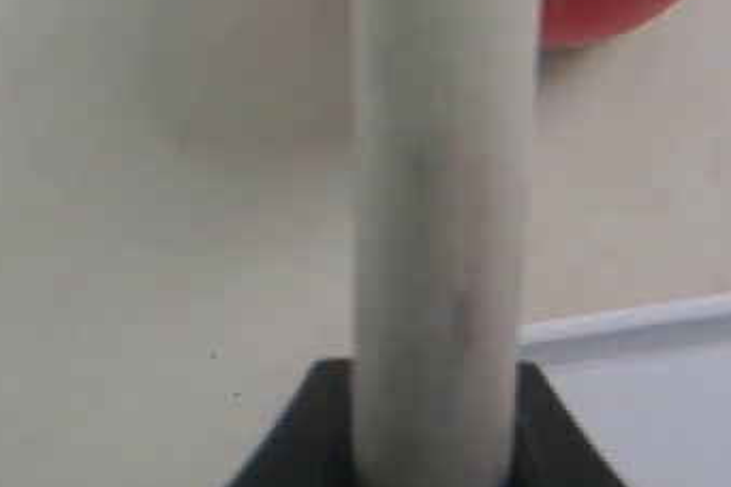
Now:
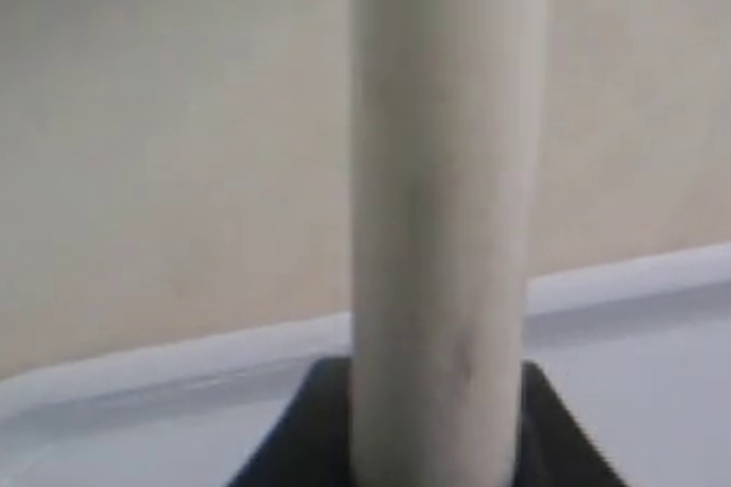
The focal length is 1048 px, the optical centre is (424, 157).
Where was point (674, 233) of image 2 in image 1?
[706, 296]
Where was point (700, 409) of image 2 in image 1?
[730, 397]
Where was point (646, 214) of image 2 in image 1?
[689, 285]
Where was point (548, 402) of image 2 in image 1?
on the gripper
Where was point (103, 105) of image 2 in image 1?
hidden
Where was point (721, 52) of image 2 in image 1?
[722, 199]
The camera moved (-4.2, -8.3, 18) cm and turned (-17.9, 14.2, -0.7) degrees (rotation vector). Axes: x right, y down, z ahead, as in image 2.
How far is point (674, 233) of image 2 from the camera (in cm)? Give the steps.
In image 1: (706, 296)
Lens distortion: small
Without the rotation = (706, 296) rotated by (17.9, -14.2, 0.7) degrees = (439, -33)
Shift in y = -33 - 233 = -266 px
Pixels from centre = -33 - 157 = -190 px
Depth = (focal length * move down - pixels from centre * move ahead) / shift = (1048 * (-8.3) - (-190) * 18) / (-266) = (-8698.4 - (-3420)) / (-266) = -5278.4 / (-266) = 19.8 cm
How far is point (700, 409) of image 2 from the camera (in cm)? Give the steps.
In image 1: (730, 397)
Lens distortion: small
Without the rotation = (730, 397) rotated by (17.9, -14.2, 0.7) degrees = (456, 63)
Shift in y = 63 - 409 = -346 px
Pixels from centre = 63 - 157 = -94 px
Depth = (focal length * move down - pixels from centre * move ahead) / shift = (1048 * (-8.3) - (-94) * 18) / (-346) = (-8698.4 - (-1692)) / (-346) = -7006.4 / (-346) = 20.2 cm
